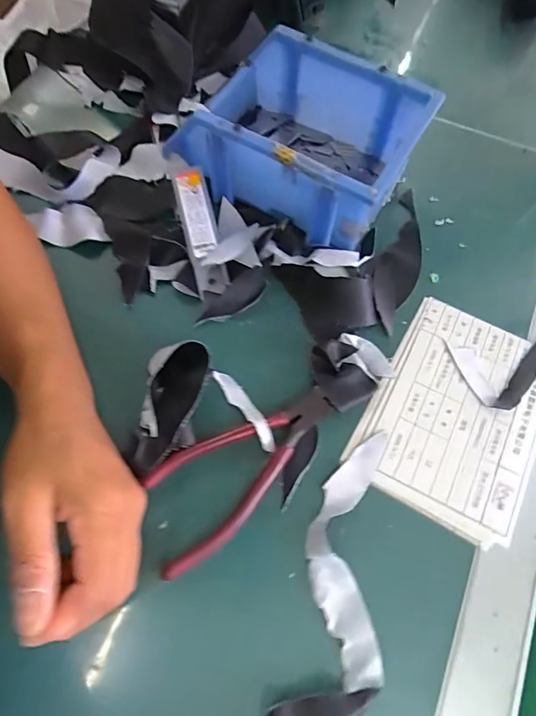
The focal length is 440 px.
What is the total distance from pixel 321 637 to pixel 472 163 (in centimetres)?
40.0

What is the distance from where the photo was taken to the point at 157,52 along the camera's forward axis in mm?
365

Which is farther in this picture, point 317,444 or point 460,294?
point 460,294

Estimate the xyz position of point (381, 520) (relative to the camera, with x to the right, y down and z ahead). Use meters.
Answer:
(0.071, 0.101, 0.273)

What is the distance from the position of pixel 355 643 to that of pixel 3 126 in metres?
0.467

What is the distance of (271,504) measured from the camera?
0.894ft

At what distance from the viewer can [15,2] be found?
4.331ft

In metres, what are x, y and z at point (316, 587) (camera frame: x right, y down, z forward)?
(0.028, 0.134, 0.256)

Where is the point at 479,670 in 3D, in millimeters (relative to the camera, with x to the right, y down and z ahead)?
(118, 174, 244)

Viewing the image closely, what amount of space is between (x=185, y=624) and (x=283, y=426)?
0.133 m

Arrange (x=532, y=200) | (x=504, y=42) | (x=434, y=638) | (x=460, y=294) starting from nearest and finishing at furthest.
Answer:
1. (x=434, y=638)
2. (x=460, y=294)
3. (x=532, y=200)
4. (x=504, y=42)

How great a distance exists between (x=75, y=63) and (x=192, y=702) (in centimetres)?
52.5

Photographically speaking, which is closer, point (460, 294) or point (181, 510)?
point (181, 510)

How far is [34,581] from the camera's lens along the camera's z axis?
7.77 inches

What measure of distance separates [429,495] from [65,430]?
8.71 inches

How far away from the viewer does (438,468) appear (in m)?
0.287

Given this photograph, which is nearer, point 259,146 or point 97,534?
point 97,534

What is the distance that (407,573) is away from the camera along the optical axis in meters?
0.264

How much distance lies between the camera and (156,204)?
0.358 meters

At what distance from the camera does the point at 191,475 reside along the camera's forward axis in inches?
10.85

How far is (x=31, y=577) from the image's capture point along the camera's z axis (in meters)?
0.198

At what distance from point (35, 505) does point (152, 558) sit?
8.5cm

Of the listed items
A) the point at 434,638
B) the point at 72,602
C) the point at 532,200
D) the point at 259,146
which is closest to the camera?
the point at 72,602
